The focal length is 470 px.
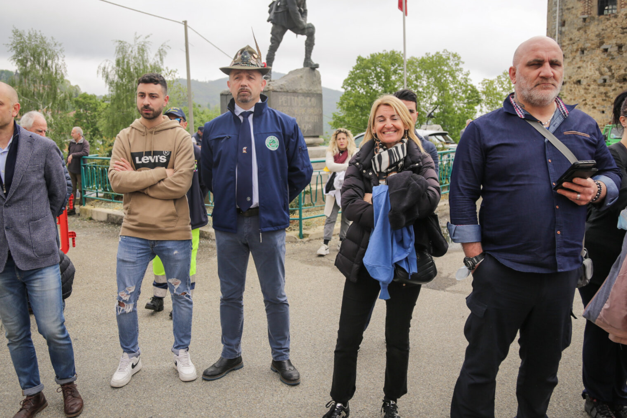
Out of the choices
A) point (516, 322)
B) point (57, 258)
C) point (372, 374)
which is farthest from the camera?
point (372, 374)

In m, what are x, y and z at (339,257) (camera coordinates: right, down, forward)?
(0.15, 0.28, 2.75)

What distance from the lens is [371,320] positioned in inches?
175

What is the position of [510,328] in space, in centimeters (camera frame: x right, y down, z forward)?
(99, 60, 241)

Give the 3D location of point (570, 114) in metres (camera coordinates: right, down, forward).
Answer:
(1.28, -0.47, 2.41)

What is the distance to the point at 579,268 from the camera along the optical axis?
2.45 metres

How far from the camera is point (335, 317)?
178 inches

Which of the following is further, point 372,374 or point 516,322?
point 372,374

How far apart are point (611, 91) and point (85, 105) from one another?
76.0 metres

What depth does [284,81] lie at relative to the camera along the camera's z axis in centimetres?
1197

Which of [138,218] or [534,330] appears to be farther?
[138,218]

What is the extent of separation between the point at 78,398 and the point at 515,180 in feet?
9.44

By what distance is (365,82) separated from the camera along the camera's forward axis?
49746 millimetres

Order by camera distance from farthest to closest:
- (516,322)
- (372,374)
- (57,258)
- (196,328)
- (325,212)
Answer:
(325,212)
(196,328)
(372,374)
(57,258)
(516,322)

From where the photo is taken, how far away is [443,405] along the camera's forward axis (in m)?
3.03

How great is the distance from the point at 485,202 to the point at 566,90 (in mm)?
28419

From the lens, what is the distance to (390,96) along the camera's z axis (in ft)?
9.03

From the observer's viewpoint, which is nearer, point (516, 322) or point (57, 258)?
point (516, 322)

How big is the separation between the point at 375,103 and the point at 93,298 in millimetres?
3911

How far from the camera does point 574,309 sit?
4861 mm

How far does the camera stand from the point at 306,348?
3.86 m

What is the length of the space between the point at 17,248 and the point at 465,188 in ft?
8.38

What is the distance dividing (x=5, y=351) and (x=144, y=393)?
1.54 m
